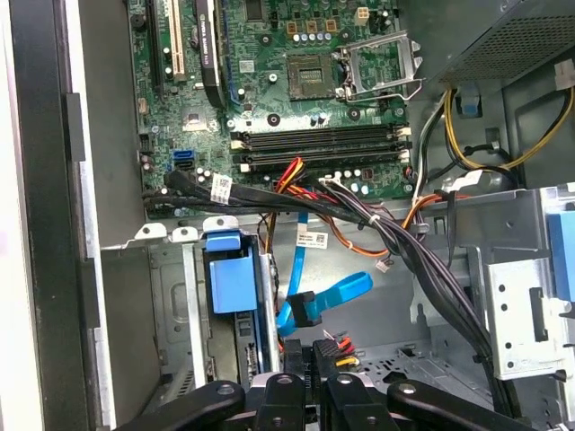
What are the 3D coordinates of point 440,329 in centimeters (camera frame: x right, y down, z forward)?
(13.8, 9.8, 31.4)

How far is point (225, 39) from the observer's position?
0.28m

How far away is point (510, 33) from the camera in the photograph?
23.2 centimetres

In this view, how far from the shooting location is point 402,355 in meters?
0.31

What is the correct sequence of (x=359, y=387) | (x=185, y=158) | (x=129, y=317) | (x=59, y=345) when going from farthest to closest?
(x=185, y=158)
(x=129, y=317)
(x=59, y=345)
(x=359, y=387)

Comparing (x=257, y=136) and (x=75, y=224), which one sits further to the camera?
(x=257, y=136)

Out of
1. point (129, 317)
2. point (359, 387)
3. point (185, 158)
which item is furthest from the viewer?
point (185, 158)

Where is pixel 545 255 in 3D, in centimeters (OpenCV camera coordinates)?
(13.9, 1.9, 18.8)

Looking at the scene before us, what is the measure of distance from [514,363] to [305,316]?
11.1 centimetres

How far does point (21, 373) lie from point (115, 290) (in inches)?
6.94

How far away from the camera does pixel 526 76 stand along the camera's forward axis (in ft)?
1.05

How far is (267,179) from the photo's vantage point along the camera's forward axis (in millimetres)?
308

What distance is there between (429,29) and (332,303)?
239 mm

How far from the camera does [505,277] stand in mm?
184

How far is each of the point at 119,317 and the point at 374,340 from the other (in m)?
0.23

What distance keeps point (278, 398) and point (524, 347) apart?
6.01 inches

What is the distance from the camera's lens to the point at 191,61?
0.32 m

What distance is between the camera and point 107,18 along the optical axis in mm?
257

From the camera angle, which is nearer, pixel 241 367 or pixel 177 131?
pixel 241 367

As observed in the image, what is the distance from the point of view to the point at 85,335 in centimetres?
15.7

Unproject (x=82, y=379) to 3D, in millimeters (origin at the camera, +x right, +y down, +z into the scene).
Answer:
(-88, 69, 153)

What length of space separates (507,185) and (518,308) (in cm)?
16.9

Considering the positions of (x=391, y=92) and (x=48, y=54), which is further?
(x=391, y=92)
